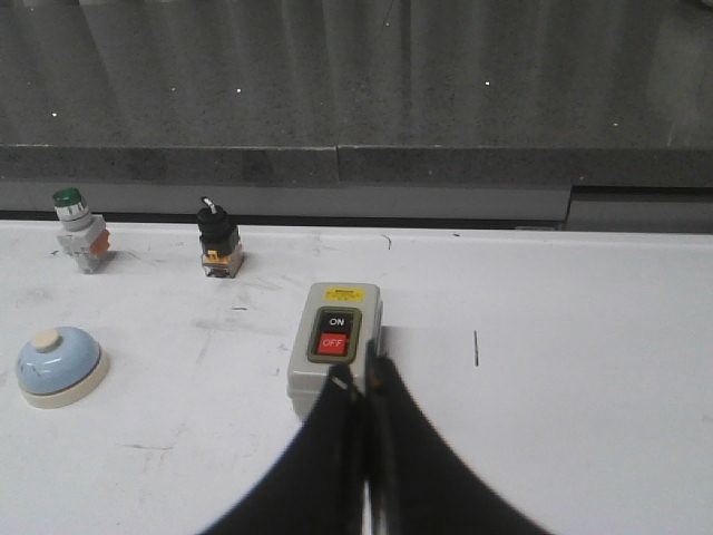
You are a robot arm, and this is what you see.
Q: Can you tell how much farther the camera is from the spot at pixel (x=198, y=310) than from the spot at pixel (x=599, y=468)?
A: 14.3 cm
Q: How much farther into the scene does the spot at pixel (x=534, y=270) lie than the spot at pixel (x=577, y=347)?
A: 7.6 cm
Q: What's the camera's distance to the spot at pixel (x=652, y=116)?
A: 51.6 cm
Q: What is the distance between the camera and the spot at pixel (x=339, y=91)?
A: 62.3 cm
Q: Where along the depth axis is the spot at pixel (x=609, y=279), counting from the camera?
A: 47.4 cm
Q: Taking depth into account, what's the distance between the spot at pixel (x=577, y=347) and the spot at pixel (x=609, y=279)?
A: 9.2 cm
